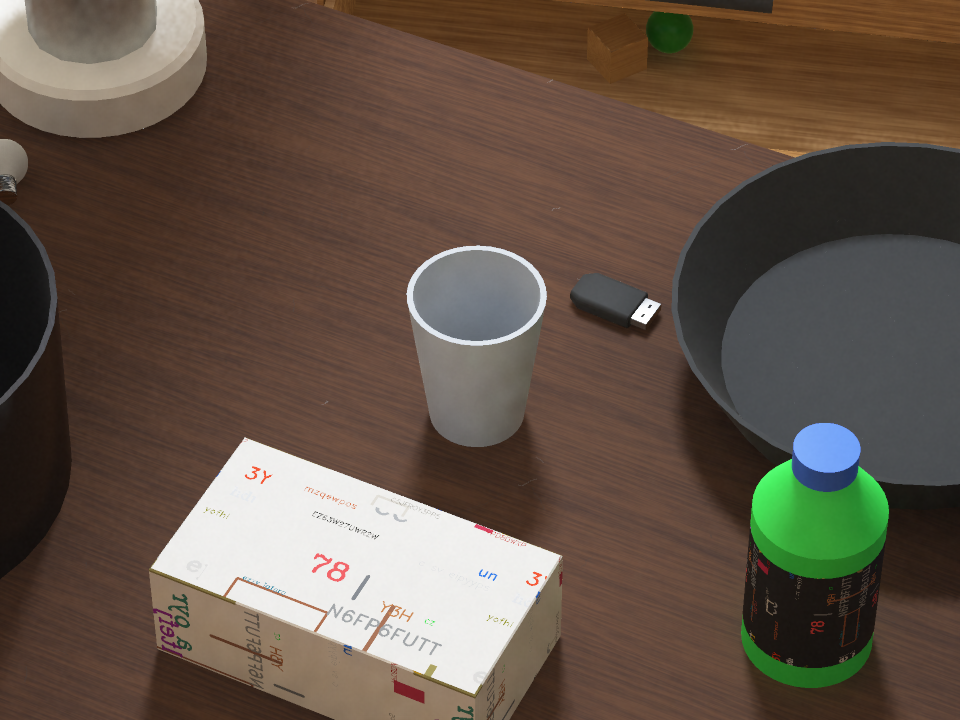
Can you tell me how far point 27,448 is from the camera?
164.0cm

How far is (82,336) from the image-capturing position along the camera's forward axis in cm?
178.8

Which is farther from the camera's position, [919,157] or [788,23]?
[788,23]

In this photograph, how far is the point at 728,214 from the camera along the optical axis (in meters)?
1.794

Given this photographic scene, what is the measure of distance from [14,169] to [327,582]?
367mm

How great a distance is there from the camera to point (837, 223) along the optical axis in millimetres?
1828

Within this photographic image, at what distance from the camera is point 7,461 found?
1.628m

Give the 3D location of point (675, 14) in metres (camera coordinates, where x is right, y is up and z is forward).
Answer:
(0.163, 0.287, 2.894)

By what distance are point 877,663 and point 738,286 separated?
24.7cm

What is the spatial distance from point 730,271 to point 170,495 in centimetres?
31.4

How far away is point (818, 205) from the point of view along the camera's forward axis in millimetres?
1823

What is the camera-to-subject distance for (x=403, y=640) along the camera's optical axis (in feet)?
5.163

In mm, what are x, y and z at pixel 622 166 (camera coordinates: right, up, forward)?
(77, 104, 1875)

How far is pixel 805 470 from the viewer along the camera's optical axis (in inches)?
61.00

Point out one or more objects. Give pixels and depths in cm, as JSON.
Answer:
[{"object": "plug", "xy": [614, 301], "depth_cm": 179.2}, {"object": "bottle", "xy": [814, 562], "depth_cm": 156.5}]

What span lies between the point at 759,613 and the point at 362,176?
388 millimetres

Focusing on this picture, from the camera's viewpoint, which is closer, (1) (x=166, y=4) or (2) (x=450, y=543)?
(2) (x=450, y=543)

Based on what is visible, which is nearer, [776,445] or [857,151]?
[776,445]
